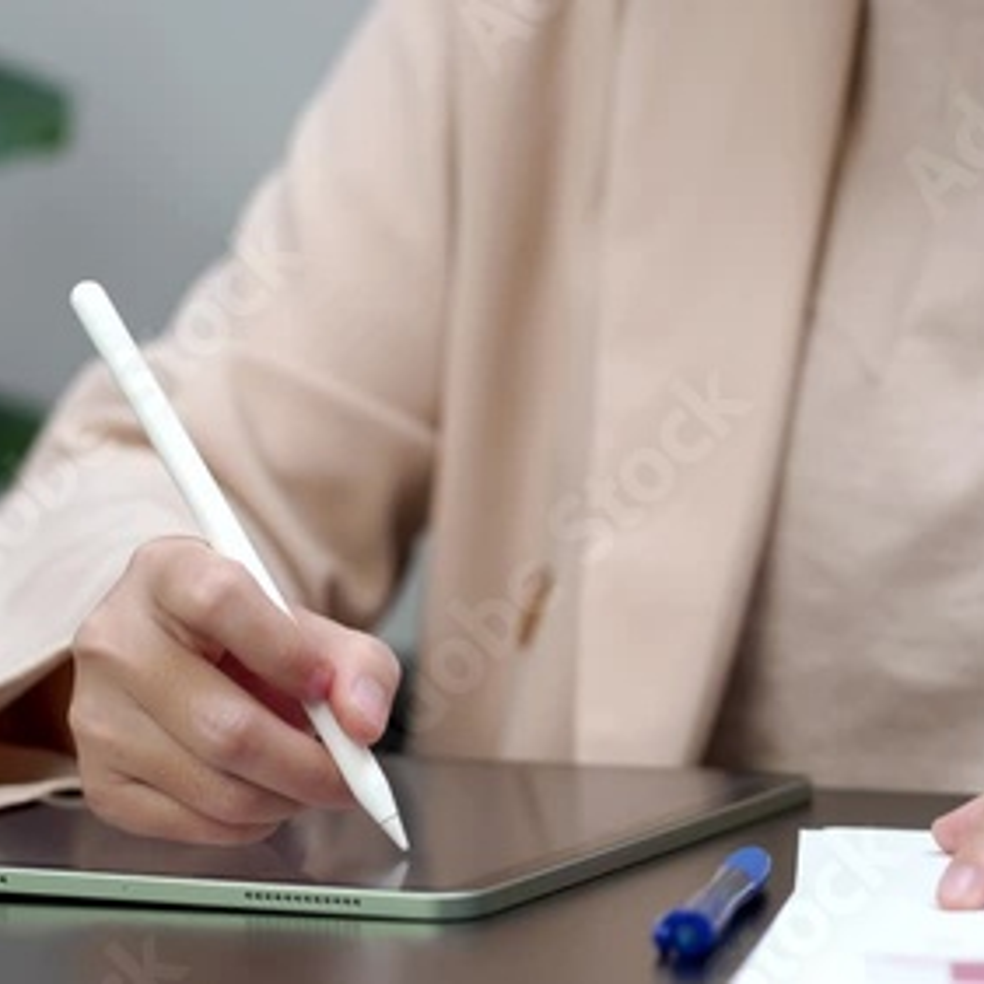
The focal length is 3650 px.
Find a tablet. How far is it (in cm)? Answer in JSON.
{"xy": [344, 849], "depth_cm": 96.0}
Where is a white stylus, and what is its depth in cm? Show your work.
Position in the image: (218, 527)
Edges: (85, 281), (407, 849)
Apparent size = √((407 - 85)² + (849 - 281)²) = 653 px
True size ≈ 17.2 cm
Distance = focal length × true size / apparent size = 3650 × 17.2 / 653 = 96.1 cm
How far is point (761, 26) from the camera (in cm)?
129.2
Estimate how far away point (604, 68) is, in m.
1.33
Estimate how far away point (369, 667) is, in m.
0.93
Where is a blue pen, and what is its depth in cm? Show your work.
Position in the image: (712, 908)
Edges: (663, 957), (765, 852)
Apparent size = √((765 - 663)² + (957 - 852)²) = 146 px
True size ≈ 3.4 cm
Distance = focal length × true size / apparent size = 3650 × 3.4 / 146 = 85.0 cm
